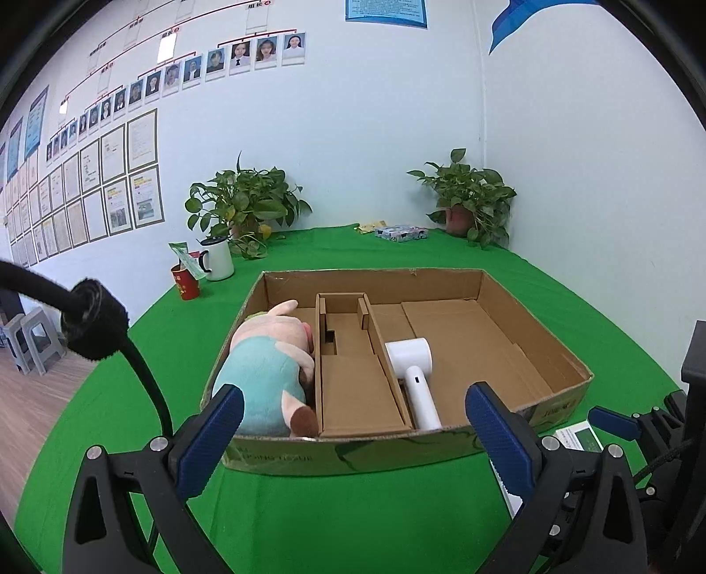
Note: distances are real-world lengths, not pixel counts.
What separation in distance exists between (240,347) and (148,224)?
1411 mm

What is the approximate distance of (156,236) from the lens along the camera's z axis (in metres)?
1.155

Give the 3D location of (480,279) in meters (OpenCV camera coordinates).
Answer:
(0.261, -0.057, 0.518)

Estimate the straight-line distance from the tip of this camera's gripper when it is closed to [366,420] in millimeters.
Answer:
111

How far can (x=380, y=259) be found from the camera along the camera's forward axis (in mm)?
805

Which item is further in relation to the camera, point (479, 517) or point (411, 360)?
point (411, 360)

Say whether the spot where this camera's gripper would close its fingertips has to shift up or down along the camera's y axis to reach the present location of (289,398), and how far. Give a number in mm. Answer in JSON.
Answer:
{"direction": "down", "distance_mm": 42}

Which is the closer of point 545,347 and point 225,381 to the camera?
point 225,381

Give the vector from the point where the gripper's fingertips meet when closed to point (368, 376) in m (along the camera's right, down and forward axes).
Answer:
(0.015, 0.040, 0.155)

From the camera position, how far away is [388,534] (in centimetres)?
17.5

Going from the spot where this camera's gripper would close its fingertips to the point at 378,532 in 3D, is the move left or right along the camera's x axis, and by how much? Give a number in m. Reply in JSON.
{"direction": "right", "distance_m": 0.022}

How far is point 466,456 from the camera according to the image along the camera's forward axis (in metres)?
0.243

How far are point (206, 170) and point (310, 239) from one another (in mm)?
655

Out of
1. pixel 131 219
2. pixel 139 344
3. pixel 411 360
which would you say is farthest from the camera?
pixel 131 219

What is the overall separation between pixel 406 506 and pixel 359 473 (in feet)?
0.192

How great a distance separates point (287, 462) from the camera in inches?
8.29

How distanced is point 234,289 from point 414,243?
2.117ft

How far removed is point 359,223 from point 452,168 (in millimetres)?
491

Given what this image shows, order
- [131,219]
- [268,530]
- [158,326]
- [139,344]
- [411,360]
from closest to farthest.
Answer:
[268,530] < [411,360] < [139,344] < [158,326] < [131,219]

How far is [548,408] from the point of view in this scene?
222 mm

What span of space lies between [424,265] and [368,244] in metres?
0.248

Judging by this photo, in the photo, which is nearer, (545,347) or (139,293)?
(545,347)

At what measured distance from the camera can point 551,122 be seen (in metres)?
0.558

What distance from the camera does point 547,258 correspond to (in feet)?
2.442

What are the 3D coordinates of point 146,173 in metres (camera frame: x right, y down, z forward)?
(-1.091, -0.700, 0.987)

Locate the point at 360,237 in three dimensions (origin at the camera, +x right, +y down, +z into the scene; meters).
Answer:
(0.024, -0.271, 1.039)

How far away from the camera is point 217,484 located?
20.8cm
